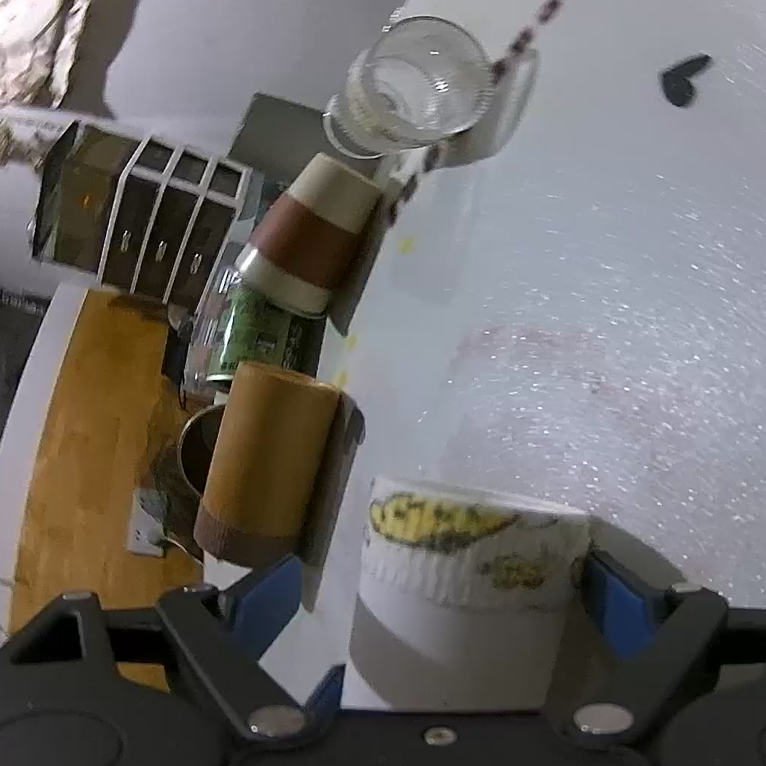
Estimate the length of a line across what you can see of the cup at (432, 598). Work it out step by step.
Physical size: about 5.6 cm
Edge pixels: (358, 589), (566, 617)
Size in pixels = sqrt((566 - 358)^2 + (617 - 589)^2) = 210 px
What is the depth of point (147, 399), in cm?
134.3
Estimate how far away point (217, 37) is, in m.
0.926
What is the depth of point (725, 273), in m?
0.141
